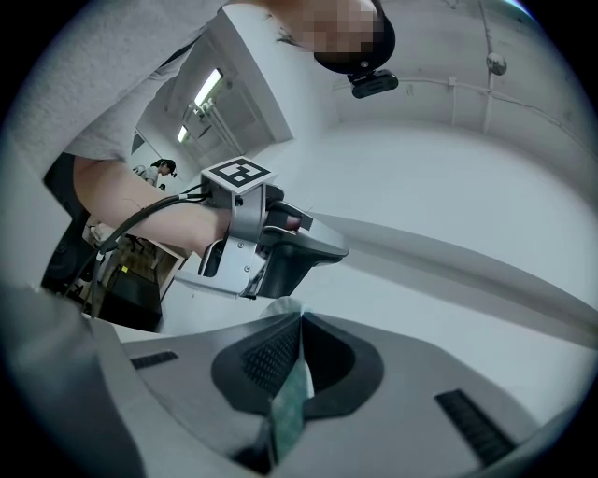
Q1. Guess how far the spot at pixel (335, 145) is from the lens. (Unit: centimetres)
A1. 108.9 cm.

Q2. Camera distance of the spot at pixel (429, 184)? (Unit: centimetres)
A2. 51.9 cm.

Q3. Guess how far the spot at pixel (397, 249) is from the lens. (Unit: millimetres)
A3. 594 mm.

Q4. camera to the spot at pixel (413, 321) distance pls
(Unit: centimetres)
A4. 41.1 cm.

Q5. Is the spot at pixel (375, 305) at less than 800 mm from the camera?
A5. Yes.

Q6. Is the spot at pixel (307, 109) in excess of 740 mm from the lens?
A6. Yes.

